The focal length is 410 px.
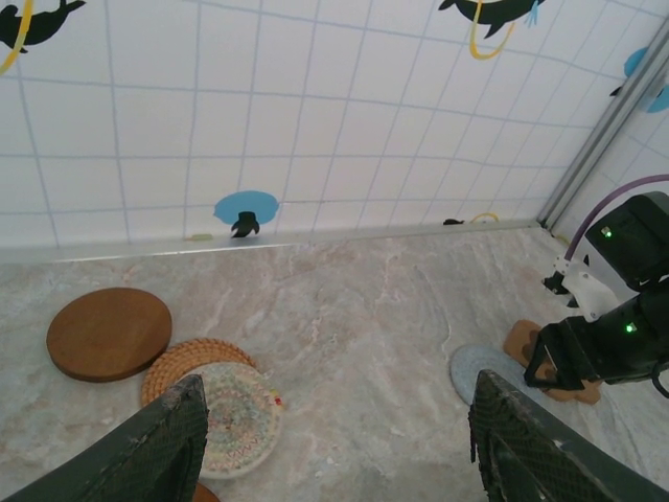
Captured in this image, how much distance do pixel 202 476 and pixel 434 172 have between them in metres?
0.54

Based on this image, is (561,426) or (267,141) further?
(267,141)

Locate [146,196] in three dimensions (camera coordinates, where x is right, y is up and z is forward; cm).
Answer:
(-23.0, 7.0, 50.4)

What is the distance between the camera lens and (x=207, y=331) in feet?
1.43

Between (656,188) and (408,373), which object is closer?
(408,373)

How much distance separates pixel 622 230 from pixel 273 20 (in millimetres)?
399

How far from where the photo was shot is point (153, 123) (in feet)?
1.48

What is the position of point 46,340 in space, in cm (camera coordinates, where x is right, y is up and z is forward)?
(-26.4, -8.0, 37.4)

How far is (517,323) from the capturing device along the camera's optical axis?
54.9 centimetres

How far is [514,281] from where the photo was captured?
0.64 metres

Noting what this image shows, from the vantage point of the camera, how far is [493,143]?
26.60 inches

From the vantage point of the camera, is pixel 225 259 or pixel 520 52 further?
pixel 520 52

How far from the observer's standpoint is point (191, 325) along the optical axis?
436 mm

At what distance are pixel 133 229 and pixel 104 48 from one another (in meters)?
0.22

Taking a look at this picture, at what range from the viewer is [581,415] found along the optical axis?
0.46m

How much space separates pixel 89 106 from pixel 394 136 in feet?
1.25

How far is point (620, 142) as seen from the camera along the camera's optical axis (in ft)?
2.40

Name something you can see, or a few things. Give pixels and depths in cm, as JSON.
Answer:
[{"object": "wicker coaster", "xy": [172, 361], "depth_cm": 39.2}, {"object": "round wooden coaster", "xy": [109, 333], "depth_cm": 39.4}]
